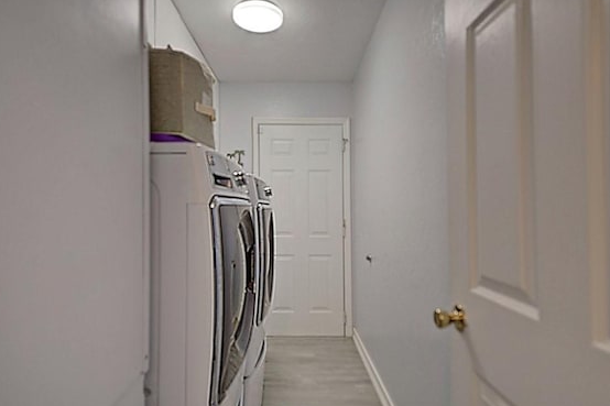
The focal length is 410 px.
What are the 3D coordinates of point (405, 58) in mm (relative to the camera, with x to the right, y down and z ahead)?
(501, -718, 2075)

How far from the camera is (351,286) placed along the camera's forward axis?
4.05 meters

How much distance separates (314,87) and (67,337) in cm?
371

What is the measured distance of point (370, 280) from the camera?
3.13 m

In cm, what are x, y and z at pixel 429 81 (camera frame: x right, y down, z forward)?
(51, -49, 169)

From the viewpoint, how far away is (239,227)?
1.54 m

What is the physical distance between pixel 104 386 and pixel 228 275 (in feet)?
1.87

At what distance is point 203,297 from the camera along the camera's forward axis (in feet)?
3.85

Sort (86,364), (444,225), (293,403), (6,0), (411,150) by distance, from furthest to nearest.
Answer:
(293,403), (411,150), (444,225), (86,364), (6,0)

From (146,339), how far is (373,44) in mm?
2572

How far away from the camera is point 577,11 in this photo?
0.57 metres

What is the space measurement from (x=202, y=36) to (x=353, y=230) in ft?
7.03

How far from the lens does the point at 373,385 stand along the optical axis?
111 inches

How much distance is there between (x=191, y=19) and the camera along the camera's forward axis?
2.72 m

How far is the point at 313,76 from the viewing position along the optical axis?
390 centimetres

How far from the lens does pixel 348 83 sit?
4089mm

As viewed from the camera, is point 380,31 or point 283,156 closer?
point 380,31

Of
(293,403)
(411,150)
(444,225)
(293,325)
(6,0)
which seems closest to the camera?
(6,0)

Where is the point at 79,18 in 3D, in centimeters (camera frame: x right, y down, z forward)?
(-40, -33, 74)

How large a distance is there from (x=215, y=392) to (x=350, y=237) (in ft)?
9.54

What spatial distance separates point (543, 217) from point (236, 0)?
93.6 inches

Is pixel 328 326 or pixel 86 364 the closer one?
pixel 86 364

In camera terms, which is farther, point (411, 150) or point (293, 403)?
point (293, 403)
